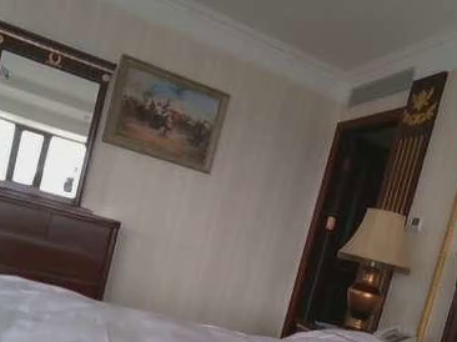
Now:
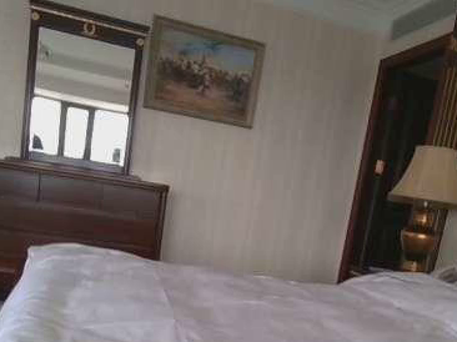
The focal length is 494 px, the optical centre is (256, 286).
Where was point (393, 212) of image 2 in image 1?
[341, 269]
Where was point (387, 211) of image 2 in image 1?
[335, 267]
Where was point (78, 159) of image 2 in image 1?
[27, 185]
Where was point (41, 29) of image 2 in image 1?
[4, 52]
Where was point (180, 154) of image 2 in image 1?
[135, 191]
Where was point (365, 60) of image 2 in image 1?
[323, 121]
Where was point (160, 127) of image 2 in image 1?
[117, 163]
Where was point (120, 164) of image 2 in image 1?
[72, 195]
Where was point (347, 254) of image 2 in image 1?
[294, 306]
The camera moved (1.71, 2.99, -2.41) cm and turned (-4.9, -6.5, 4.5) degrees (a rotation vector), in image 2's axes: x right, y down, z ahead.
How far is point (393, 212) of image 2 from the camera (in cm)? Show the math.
In image 1: (341, 269)
Lens distortion: small
Corrected for the turn = (341, 269) rotated by (4.9, 6.5, -4.5) degrees = (398, 216)
Shift in x = 398 - 393 = 5 px, too small to triangulate
Depth ~ 399.3 cm
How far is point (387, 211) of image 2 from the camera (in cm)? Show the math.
In image 1: (335, 267)
Lens distortion: small
Corrected for the turn = (335, 267) rotated by (4.9, 6.5, -4.5) degrees = (391, 215)
Shift in x = 391 - 387 = 4 px, too small to triangulate
Depth ~ 399.1 cm
